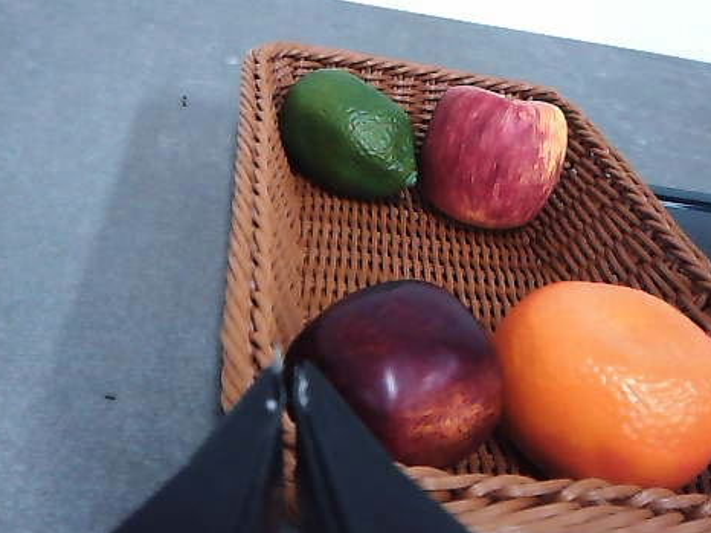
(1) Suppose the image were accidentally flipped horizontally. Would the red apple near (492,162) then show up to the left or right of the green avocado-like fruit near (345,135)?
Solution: left
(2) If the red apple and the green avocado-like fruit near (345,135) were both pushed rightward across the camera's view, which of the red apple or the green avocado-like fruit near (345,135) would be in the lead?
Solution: the red apple
